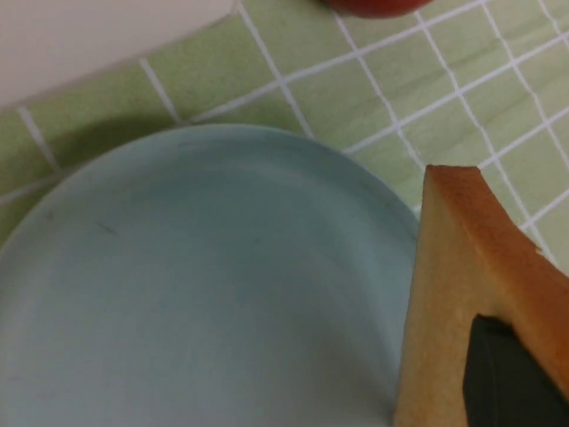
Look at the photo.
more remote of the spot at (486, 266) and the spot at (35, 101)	The spot at (35, 101)
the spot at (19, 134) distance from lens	200 millimeters
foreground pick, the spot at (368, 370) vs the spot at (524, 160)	The spot at (368, 370)
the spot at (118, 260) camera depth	197 millimeters
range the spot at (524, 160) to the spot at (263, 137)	162 millimeters
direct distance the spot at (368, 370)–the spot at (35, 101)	167 millimeters
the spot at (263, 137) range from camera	217 millimeters
